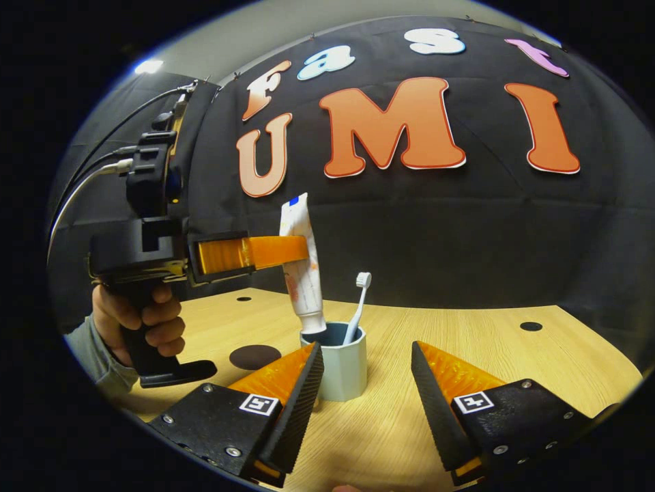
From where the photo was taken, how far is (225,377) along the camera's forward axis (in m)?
0.25

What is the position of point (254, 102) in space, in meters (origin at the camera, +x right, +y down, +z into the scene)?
(-0.315, -0.628, 0.643)

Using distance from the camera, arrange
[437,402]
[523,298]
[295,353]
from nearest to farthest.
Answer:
1. [437,402]
2. [295,353]
3. [523,298]

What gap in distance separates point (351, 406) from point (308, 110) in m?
0.75

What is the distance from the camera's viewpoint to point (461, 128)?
0.34 metres

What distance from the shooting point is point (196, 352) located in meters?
0.32

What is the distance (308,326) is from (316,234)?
422 mm

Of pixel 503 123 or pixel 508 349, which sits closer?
pixel 508 349

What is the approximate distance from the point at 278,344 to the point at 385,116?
1.990 ft

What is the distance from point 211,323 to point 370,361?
0.41m

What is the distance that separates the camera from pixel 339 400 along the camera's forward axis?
0.20 metres

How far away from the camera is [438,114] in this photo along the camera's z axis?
358 mm

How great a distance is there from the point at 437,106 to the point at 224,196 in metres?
0.76

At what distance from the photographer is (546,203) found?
28.1cm

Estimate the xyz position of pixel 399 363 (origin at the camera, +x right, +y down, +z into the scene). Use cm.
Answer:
(10.3, 20.3, 27.5)

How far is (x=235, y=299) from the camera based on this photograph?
2.271 ft

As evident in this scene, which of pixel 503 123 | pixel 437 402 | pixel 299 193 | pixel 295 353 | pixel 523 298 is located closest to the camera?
pixel 437 402

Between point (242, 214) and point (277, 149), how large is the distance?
0.29m

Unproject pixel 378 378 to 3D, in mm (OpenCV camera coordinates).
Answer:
(62, 208, 245)

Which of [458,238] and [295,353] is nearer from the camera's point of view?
[295,353]

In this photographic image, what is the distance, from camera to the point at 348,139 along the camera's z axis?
485mm

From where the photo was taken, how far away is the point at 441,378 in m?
0.08

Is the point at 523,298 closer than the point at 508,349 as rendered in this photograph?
No
